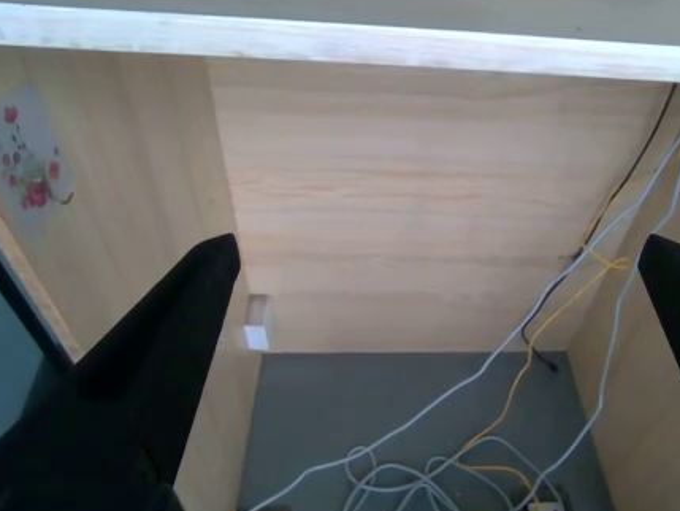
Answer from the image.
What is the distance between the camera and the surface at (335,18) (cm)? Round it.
about 20 centimeters
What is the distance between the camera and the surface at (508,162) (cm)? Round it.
about 86 centimeters
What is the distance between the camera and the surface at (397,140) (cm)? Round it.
about 83 centimeters
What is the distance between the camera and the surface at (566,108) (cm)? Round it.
about 79 centimeters
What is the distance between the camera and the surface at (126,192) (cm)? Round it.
about 50 centimeters
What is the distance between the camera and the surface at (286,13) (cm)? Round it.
about 21 centimeters
